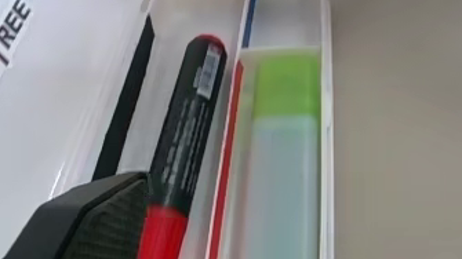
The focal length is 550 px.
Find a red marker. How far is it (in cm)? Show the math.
Position in the image: (177, 161)
Endpoints: (150, 168), (195, 179)
Apparent size = sqrt((195 - 150)**2 + (179 - 168)**2) = 46 px
Real size ~ 1.6 cm
Depth = focal length * real size / apparent size = 550 * 1.6 / 46 = 19.1 cm
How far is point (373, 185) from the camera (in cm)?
20.2
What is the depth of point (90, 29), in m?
0.235
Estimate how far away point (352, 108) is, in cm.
22.9
